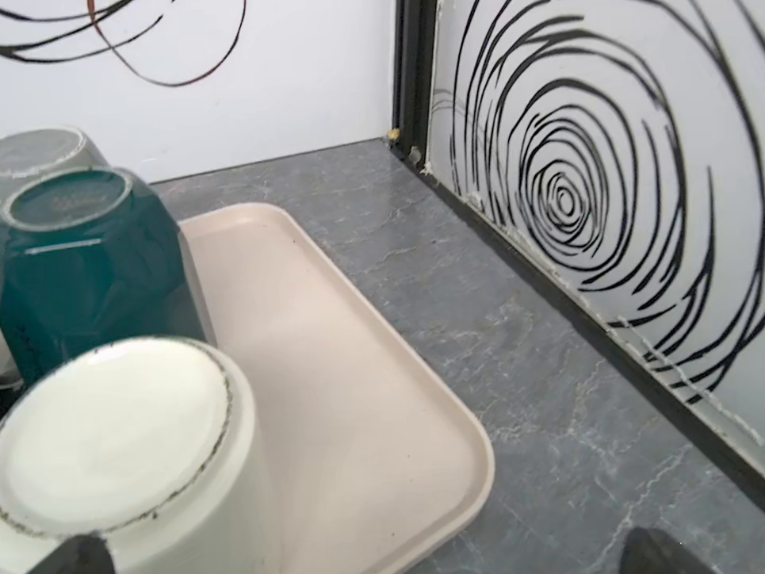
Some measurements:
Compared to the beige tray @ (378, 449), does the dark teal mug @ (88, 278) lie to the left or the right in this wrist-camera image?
Left
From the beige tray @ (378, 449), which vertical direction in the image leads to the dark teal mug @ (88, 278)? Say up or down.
Up
